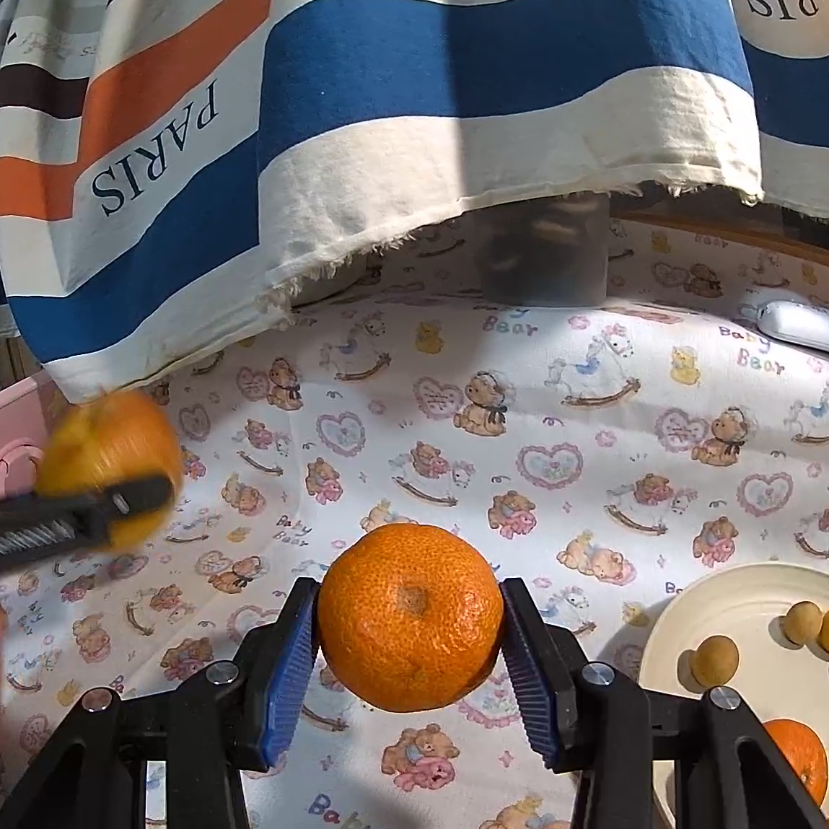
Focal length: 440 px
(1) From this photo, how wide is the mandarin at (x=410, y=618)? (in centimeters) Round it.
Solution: Roughly 5 centimeters
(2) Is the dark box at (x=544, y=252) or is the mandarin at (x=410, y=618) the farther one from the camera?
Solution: The dark box
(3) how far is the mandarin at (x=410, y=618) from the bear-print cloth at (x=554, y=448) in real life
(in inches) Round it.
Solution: Roughly 6 inches
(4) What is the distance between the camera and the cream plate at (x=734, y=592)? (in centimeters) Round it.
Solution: Roughly 18 centimeters
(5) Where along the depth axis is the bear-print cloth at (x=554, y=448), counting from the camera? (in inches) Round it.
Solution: Roughly 9 inches
